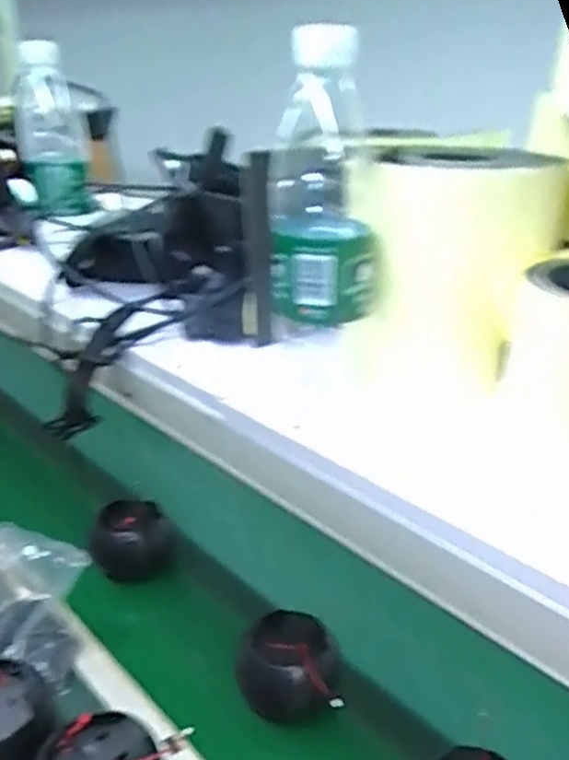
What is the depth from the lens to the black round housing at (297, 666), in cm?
81.8
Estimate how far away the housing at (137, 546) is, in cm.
107.5
